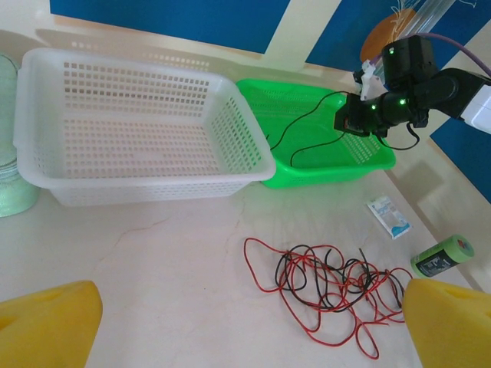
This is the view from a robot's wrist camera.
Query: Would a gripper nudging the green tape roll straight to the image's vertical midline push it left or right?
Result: left
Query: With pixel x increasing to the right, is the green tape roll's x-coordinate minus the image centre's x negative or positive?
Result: positive
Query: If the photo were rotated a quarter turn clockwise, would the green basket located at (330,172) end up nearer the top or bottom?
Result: bottom
